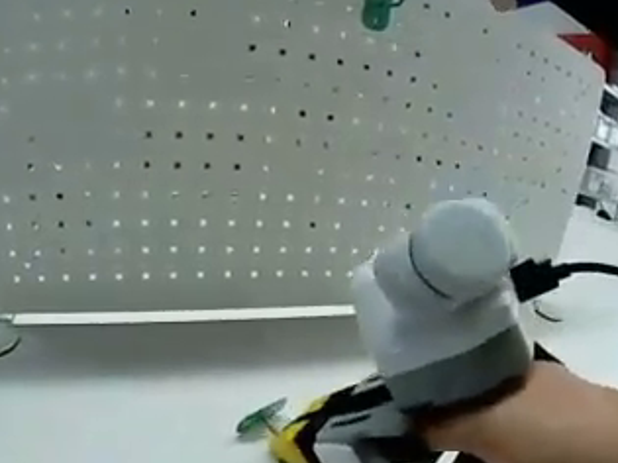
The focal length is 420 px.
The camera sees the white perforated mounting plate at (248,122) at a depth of 34.4 cm.
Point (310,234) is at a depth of 40.2 cm.
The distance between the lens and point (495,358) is 14.3 cm.
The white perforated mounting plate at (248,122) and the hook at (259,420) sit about 23.8 cm from each other.
